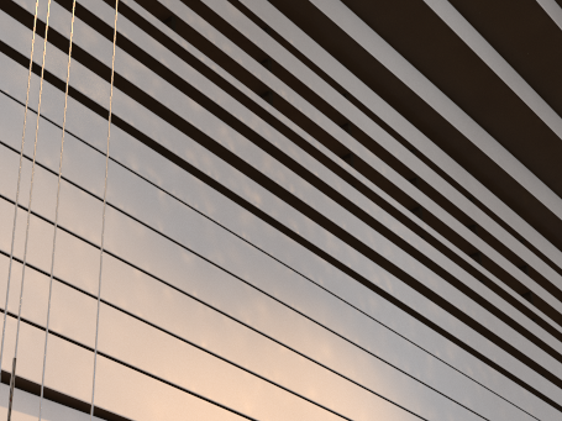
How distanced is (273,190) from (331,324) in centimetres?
60

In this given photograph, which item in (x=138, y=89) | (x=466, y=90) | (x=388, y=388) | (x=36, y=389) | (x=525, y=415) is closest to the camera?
(x=36, y=389)

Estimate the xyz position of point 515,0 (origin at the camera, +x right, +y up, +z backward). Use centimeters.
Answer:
(119, 105, -570)

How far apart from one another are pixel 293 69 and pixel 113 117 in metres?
1.41

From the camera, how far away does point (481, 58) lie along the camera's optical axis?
19.0ft

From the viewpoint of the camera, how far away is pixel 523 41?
5.95 metres

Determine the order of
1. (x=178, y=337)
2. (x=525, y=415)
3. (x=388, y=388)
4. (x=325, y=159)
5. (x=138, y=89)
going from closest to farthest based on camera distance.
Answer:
(x=178, y=337), (x=138, y=89), (x=388, y=388), (x=325, y=159), (x=525, y=415)

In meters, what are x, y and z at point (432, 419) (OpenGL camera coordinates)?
(0.68, -0.93, -4.78)

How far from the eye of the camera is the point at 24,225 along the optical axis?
10.7 ft

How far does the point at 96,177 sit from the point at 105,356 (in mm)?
612

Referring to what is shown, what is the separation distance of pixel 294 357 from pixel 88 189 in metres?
1.07

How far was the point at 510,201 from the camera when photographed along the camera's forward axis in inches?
259

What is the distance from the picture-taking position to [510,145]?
6.41 meters

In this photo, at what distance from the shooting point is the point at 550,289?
674cm

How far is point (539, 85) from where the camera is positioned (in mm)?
6254

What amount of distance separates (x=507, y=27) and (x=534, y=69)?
39 centimetres

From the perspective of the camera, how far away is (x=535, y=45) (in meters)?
5.98

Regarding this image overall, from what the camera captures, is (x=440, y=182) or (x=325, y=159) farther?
(x=440, y=182)

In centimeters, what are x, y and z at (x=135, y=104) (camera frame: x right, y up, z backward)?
(-51, 36, -391)

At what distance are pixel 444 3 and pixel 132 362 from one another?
9.76ft

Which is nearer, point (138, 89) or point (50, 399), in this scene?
point (50, 399)

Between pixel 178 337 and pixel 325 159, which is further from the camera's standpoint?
pixel 325 159

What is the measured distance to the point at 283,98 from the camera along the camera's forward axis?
4.88 meters
